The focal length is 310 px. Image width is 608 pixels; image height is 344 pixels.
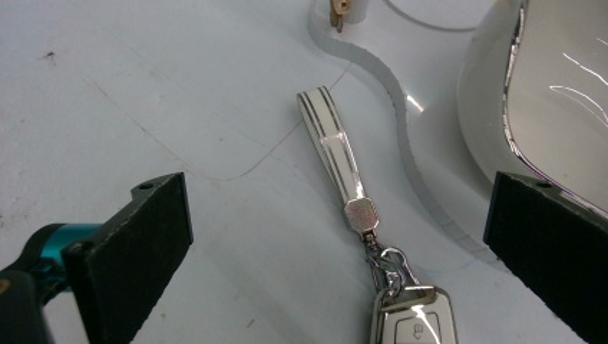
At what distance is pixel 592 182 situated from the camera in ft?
0.535

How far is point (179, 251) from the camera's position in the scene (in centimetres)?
8.3

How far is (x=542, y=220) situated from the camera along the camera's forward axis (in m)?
0.073

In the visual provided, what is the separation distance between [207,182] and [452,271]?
0.144 metres

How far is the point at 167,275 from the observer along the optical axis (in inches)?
3.03

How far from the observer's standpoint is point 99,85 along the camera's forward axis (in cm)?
20.5

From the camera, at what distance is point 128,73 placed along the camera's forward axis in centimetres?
20.8

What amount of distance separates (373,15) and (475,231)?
153mm

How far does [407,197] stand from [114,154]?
0.581 ft

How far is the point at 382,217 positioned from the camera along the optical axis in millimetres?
175

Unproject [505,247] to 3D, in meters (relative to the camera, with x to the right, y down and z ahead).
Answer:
(0.055, 0.020, 0.084)

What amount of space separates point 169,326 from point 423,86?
0.634 feet

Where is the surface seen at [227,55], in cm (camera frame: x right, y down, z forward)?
(-5.2, -8.1, 21.4)

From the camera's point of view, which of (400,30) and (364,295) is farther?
(400,30)

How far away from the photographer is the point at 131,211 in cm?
6.7

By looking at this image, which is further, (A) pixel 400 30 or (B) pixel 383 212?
(A) pixel 400 30

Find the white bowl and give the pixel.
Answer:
(545, 101)

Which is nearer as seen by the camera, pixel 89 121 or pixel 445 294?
pixel 445 294
